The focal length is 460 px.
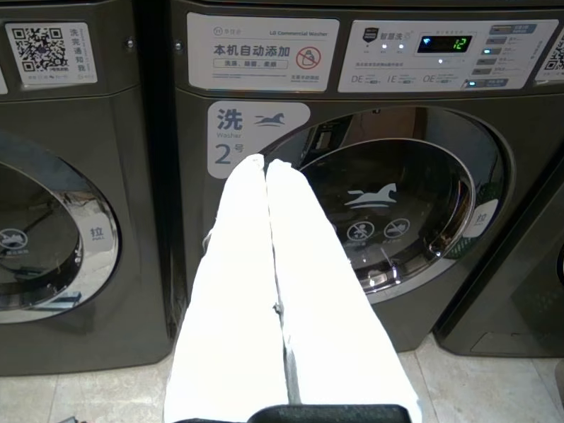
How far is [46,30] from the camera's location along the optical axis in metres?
0.54

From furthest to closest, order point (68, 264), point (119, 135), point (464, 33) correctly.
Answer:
point (68, 264), point (119, 135), point (464, 33)

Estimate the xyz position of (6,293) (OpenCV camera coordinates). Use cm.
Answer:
(-57.1, 17.1, 89.7)

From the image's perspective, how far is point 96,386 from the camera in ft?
3.89

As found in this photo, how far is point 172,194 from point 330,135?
32.9 centimetres

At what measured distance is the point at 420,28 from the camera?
612 millimetres

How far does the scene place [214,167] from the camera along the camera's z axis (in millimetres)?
741

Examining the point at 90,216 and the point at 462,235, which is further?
the point at 462,235

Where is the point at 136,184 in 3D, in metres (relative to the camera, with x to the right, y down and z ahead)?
(-0.251, -0.048, 0.773)

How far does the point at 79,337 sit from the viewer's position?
1061 mm

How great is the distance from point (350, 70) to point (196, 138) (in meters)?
0.24

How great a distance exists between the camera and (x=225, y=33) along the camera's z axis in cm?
57.9

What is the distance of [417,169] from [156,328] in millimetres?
711

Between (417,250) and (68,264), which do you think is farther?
(417,250)

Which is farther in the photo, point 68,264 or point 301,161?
point 68,264

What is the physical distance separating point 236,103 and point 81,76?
8.47 inches

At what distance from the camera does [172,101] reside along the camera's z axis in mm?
710

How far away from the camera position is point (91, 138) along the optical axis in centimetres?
67.0

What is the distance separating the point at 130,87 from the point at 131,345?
0.74m

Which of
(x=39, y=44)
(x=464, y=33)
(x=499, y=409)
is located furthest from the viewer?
(x=499, y=409)

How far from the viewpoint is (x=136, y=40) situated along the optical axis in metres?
0.61

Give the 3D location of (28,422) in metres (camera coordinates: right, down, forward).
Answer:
(-0.637, 0.534, 1.099)

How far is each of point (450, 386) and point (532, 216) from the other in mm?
571
